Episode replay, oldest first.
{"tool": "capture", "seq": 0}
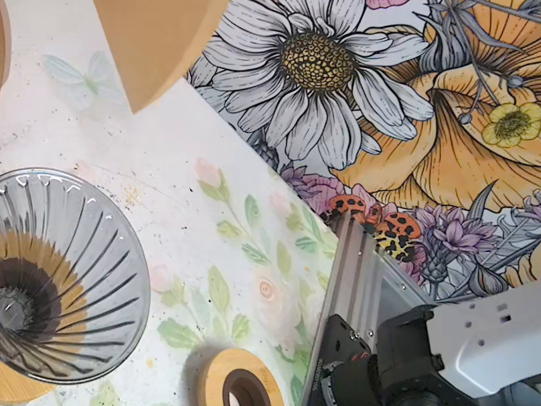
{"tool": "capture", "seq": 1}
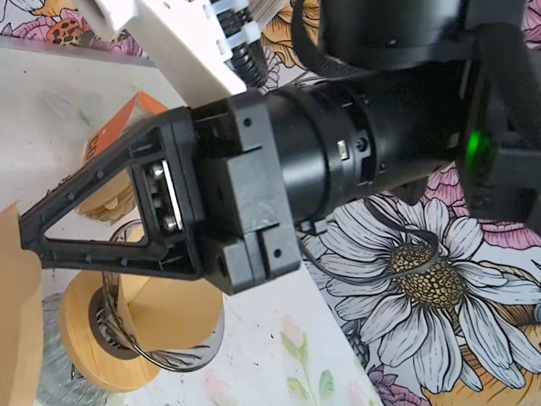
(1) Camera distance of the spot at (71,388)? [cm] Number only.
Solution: 35.4
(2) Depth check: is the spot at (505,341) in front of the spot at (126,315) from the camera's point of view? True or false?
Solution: false
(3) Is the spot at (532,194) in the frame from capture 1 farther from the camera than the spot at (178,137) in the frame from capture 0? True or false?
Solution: false
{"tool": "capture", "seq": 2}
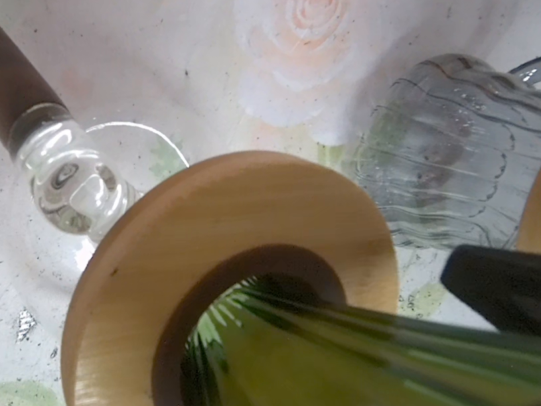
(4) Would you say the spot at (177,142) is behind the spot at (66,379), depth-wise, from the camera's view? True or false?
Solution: true
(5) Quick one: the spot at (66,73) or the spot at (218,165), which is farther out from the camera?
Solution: spot at (66,73)
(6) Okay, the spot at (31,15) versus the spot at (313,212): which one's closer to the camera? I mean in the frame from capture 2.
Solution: spot at (313,212)
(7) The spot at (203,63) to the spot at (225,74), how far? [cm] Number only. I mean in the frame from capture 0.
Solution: 4.2
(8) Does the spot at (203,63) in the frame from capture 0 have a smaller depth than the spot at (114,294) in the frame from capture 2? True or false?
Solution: false
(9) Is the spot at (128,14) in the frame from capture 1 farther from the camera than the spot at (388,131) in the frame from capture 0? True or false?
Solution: false
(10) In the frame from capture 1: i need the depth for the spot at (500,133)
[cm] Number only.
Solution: 20.8
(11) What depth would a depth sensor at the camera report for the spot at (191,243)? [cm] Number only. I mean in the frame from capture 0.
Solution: 53.8
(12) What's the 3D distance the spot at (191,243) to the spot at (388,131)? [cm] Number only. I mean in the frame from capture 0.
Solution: 36.4
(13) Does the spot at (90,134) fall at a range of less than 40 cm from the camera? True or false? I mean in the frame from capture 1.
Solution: false
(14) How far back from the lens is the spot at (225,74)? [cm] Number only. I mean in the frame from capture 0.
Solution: 75.4
